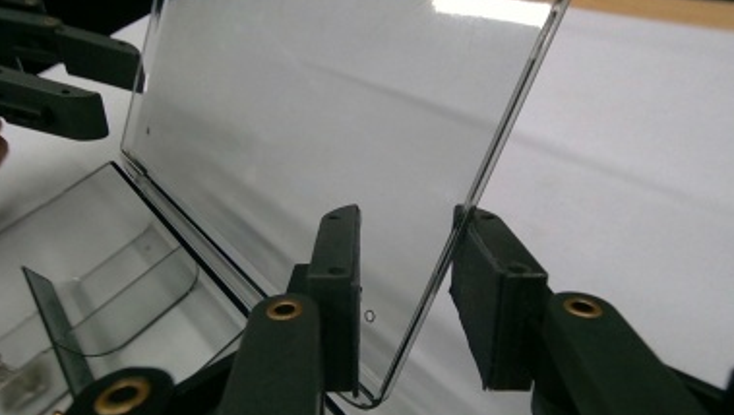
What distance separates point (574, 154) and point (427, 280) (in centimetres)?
14.8

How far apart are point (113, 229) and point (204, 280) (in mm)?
64

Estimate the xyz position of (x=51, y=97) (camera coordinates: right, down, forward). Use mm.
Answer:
(-135, -47, 179)

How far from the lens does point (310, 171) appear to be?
0.124 m

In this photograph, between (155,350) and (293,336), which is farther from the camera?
(155,350)

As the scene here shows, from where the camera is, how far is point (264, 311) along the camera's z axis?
0.067m

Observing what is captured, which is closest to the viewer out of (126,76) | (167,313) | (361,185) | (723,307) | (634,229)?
(361,185)

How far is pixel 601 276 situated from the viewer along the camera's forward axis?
15.9 centimetres

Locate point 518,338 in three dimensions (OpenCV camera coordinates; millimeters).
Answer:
(26, 22, 71)

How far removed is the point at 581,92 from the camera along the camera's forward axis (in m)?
0.233

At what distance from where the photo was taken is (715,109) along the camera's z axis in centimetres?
20.3

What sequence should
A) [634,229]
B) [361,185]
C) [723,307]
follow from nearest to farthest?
1. [361,185]
2. [723,307]
3. [634,229]

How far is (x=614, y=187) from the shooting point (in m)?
0.185

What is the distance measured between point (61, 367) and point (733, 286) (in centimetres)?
25.7

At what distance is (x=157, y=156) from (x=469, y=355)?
0.528 feet

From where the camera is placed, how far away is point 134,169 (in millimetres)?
195

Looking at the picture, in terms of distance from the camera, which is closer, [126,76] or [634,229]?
[634,229]

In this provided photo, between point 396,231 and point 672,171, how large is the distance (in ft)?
0.515

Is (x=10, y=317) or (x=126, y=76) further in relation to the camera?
(x=126, y=76)

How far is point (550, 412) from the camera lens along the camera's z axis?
6.4 cm

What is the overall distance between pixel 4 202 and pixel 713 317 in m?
0.392

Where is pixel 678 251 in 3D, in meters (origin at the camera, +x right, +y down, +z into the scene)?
(0.120, 0.017, 0.159)

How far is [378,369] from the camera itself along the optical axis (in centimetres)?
9.5
